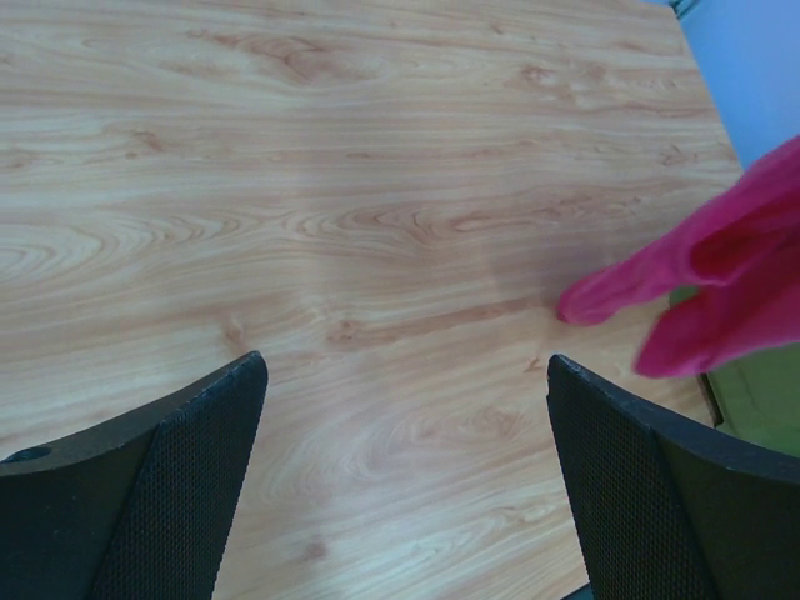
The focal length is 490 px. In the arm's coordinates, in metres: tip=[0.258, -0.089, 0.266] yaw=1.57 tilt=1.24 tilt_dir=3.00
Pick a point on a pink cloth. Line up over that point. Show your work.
Pink cloth: at (738, 249)
Where the gripper would land: (280, 437)
Error right in the image ≈ 0.239 m
Error up in the image ≈ 0.104 m
Image right, in the arm's axes = (cos(yaw), sin(yaw)) = (cos(1.57), sin(1.57)) = (0.001, 1.000)
Image up, in the arm's axes = (-sin(yaw), cos(yaw)) = (-1.000, 0.001)
Move = error right × image right + error up × image up = 0.239 × (0.001, 1.000) + 0.104 × (-1.000, 0.001) = (-0.104, 0.239) m
Target = tip + move = (0.258, -0.089) + (-0.104, 0.239) = (0.154, 0.150) m
Distance to move = √((-0.104)² + 0.239²) = 0.261 m
Lined up already (within 0.02 m)? 0.261 ≥ 0.02, so no
